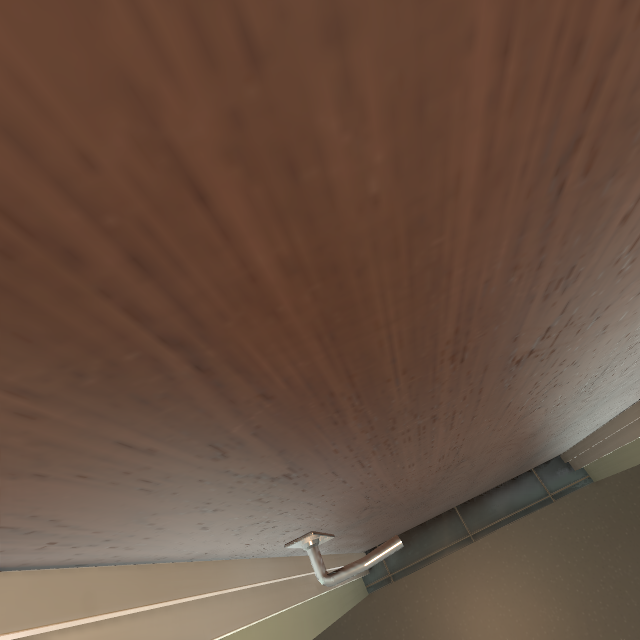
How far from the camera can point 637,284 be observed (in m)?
0.254

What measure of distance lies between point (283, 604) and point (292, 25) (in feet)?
2.173

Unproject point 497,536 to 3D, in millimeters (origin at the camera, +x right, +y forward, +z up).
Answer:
(593, 1399, -724)

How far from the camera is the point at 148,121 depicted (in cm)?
7.1

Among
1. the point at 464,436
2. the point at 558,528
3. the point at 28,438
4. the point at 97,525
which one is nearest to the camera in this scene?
the point at 28,438

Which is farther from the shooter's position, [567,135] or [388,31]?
[567,135]

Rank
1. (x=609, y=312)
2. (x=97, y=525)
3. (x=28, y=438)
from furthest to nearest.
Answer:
(x=609, y=312) → (x=97, y=525) → (x=28, y=438)

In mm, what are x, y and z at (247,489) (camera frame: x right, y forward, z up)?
(-47, 272, -110)

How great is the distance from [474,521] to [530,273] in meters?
1.505

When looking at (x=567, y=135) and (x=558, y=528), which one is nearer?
(x=567, y=135)

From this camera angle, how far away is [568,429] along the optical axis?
0.831m

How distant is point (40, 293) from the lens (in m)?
0.090

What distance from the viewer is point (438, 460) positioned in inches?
19.33

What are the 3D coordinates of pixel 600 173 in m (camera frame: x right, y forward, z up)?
(0.094, 0.140, 0.049)

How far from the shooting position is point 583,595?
1.280m

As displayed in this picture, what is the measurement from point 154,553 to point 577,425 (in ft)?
2.727

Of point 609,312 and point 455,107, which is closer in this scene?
point 455,107

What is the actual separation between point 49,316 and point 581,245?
0.195m

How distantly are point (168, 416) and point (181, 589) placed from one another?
0.269 meters

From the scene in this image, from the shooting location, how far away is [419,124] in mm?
94

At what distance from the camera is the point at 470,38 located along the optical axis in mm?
83

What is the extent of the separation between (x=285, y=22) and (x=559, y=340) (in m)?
0.281

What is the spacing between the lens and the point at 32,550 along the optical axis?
0.682 feet
